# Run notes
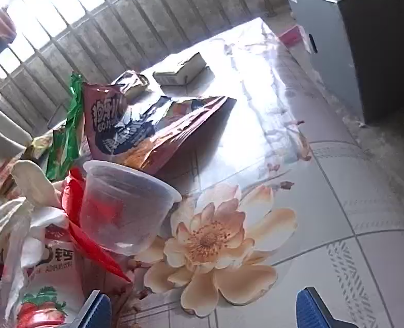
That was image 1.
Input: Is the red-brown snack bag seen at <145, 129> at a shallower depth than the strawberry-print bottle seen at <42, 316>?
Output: No.
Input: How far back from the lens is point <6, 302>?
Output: Roughly 0.21m.
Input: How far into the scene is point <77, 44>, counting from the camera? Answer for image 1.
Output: Roughly 1.95m.
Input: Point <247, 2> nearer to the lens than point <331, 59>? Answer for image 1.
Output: No.
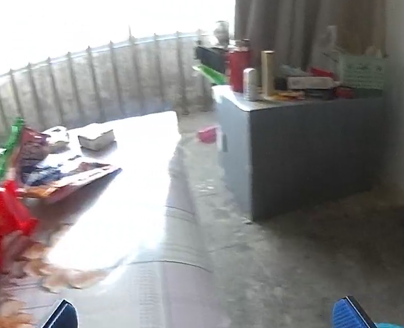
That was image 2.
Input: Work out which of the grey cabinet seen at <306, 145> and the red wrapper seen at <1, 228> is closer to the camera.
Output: The red wrapper.
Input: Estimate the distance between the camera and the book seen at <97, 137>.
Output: Roughly 0.55m.
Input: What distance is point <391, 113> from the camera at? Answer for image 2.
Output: Roughly 1.09m.
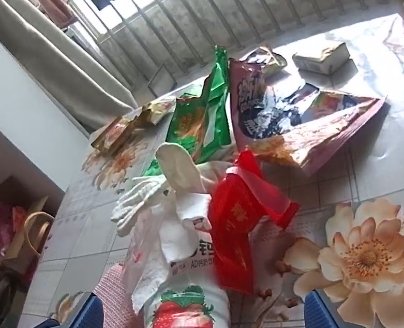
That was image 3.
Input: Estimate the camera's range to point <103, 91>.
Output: Roughly 1.37m.
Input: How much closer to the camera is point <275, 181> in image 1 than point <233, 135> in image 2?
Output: 0.83m.
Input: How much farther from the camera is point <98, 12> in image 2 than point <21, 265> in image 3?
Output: 0.87m.
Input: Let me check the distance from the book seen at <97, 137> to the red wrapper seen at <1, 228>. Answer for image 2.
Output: Roughly 0.26m.
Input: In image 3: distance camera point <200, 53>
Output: Roughly 2.19m.
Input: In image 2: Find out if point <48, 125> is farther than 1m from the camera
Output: Yes.
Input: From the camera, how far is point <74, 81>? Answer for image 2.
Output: Roughly 2.05m.
